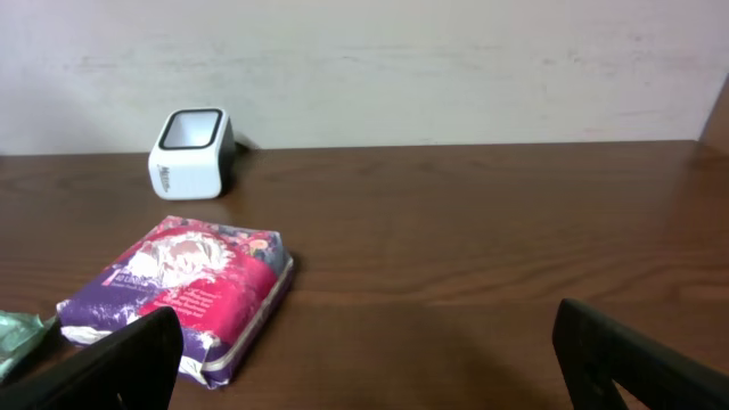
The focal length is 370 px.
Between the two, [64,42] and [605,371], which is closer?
[605,371]

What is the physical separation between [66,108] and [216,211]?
0.352 meters

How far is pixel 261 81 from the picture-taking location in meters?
0.559

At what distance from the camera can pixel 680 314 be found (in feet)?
0.978

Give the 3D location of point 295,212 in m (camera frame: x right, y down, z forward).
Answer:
(-0.080, 0.011, 0.450)

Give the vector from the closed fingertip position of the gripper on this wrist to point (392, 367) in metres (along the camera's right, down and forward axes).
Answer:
(0.023, 0.084, 0.172)

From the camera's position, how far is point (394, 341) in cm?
28.6

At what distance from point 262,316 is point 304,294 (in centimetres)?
5.6

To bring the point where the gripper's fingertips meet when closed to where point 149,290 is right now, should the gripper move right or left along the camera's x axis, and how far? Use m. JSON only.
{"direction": "left", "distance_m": 0.149}

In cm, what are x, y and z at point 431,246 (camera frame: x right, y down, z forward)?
(7.3, 4.5, 38.5)

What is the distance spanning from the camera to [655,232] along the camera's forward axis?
15.48 inches

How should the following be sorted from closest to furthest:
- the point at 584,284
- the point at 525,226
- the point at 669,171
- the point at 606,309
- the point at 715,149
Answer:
the point at 606,309 < the point at 584,284 < the point at 525,226 < the point at 669,171 < the point at 715,149

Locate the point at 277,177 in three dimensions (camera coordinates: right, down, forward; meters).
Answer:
(-0.120, -0.038, 0.529)

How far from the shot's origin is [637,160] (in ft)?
1.795

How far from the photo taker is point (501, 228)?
0.409 metres

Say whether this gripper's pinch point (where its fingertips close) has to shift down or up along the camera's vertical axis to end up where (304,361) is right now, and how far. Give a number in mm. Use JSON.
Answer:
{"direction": "down", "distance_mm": 83}

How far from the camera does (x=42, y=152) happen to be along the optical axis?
0.620 metres

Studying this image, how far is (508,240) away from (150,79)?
1.814ft

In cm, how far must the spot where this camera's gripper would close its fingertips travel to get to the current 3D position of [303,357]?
20.4

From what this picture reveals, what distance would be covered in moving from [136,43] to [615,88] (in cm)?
72.2

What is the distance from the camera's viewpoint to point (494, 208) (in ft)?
1.449

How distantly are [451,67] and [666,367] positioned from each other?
21.49 inches

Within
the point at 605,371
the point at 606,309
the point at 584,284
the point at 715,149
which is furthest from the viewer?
the point at 715,149

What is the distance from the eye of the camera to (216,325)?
239 millimetres

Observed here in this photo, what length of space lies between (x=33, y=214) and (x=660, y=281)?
2.297 feet

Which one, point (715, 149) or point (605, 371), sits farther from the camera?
point (715, 149)

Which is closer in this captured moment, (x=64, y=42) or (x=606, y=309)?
(x=606, y=309)
